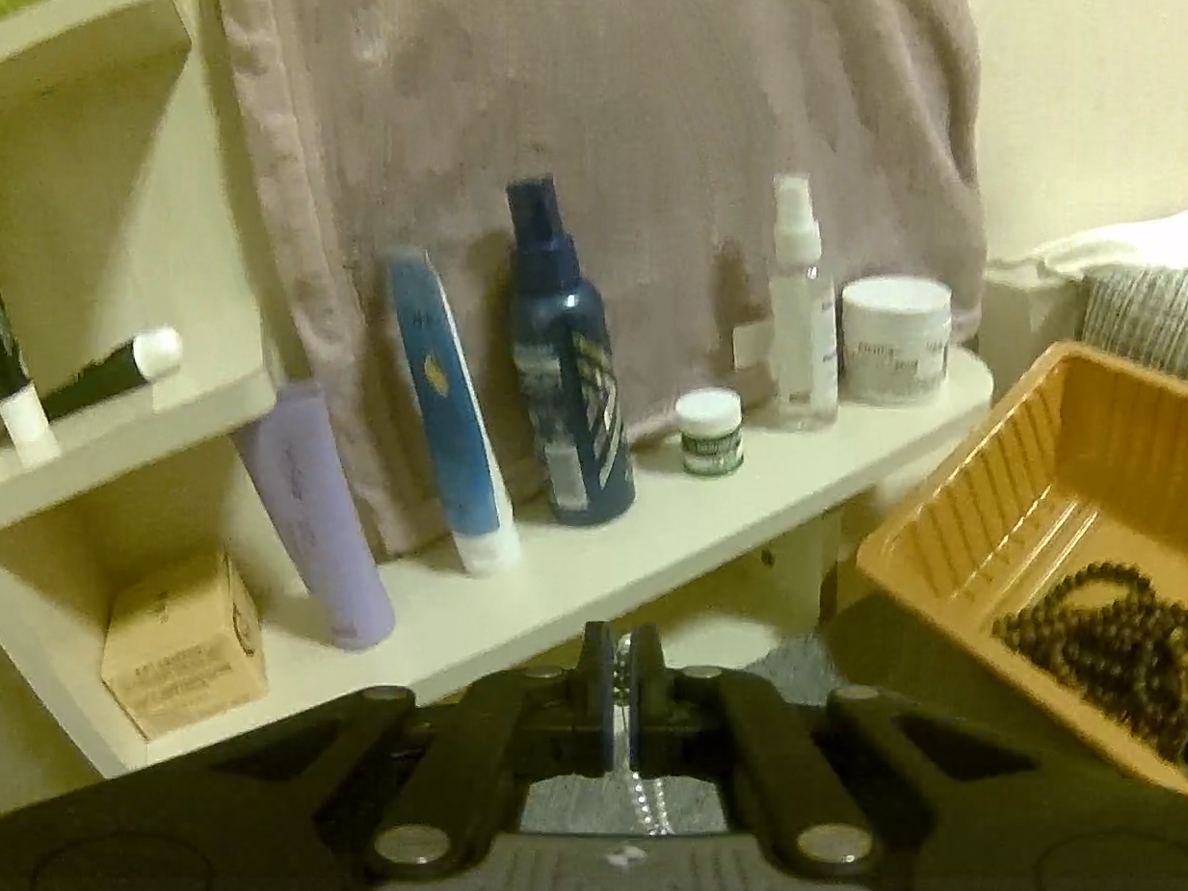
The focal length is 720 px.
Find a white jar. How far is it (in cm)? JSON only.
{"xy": [897, 321], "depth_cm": 35.0}
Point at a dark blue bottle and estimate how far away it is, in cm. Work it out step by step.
Pixel: (560, 342)
Endpoints: (514, 361), (609, 342)
Span in pixels = sqrt((609 - 514)^2 + (361 - 342)^2) = 97 px
Real span: about 3.8 cm
Depth = focal length * real span / span in pixels = 720 * 3.8 / 97 = 28.2 cm
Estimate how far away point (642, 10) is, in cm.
27.0
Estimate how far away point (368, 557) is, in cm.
26.0
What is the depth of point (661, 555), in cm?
29.5
